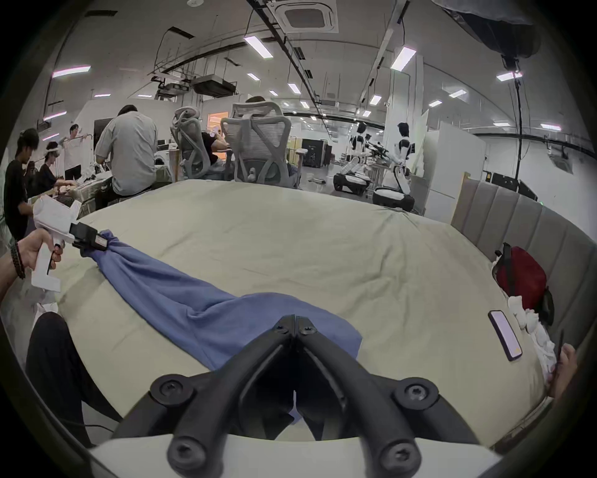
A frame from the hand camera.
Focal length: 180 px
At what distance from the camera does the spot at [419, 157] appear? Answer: 105.5 in
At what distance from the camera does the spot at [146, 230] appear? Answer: 16.8 in
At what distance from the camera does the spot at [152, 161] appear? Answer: 37.4 in
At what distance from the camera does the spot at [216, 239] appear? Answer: 17.3 in
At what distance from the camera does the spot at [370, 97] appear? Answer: 204.8 in
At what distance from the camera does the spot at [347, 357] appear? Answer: 2.6 in
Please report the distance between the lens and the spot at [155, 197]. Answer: 29.5 in
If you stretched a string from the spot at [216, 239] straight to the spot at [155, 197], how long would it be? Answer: 27.0 in
